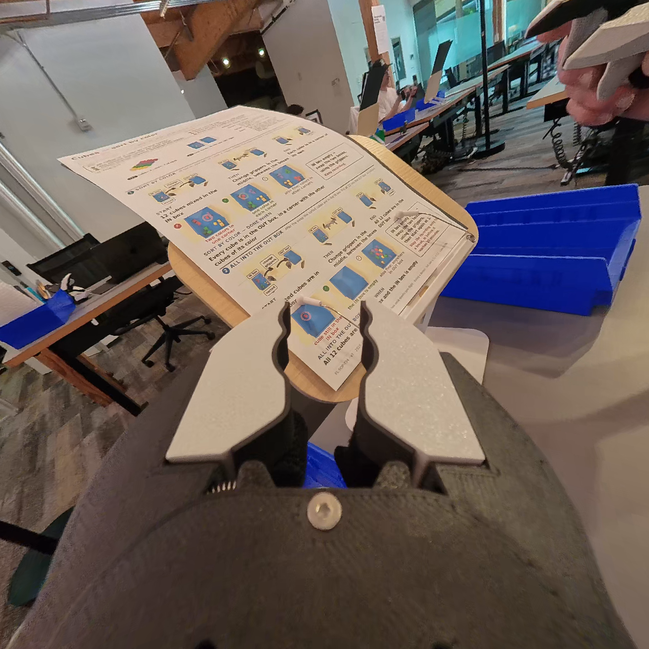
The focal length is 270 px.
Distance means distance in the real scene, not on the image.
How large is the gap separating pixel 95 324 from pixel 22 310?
0.245m

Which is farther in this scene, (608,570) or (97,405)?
(97,405)

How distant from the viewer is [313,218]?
11.89 inches

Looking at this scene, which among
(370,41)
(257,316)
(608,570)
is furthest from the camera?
(370,41)

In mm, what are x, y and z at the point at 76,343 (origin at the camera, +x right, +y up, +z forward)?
(-1083, -83, 1188)

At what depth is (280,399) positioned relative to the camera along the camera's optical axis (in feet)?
0.246

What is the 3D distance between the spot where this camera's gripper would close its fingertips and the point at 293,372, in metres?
0.105

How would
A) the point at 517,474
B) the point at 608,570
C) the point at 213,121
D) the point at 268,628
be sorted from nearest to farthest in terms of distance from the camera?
the point at 268,628
the point at 517,474
the point at 608,570
the point at 213,121

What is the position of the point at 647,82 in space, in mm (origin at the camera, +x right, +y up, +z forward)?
(259, 195, 219)

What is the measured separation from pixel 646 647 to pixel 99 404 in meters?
2.835

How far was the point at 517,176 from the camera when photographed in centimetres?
262.9

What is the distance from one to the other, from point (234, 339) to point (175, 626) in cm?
7.2

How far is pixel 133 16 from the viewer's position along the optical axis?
3.278 meters

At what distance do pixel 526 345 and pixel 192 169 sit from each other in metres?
0.489

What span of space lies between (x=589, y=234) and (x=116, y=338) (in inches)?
167.55

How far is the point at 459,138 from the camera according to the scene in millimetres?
4296

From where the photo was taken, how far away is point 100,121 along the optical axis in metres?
3.252

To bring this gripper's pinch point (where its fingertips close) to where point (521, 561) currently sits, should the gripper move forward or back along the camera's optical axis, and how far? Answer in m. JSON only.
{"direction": "back", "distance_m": 0.100}

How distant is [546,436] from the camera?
0.972ft

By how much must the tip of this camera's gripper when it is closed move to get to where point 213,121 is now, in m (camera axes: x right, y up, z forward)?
(-0.164, 0.290, 0.260)

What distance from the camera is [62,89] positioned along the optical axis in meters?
3.000

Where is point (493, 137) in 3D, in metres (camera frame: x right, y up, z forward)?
(2.512, 2.788, 4.051)

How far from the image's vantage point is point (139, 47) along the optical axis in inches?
133.06

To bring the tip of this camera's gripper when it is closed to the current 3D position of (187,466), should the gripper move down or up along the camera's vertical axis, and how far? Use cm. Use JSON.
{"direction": "down", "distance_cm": 4.2}

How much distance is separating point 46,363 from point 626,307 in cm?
280.9

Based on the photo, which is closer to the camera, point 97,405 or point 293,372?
point 293,372

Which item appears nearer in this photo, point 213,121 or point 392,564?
point 392,564
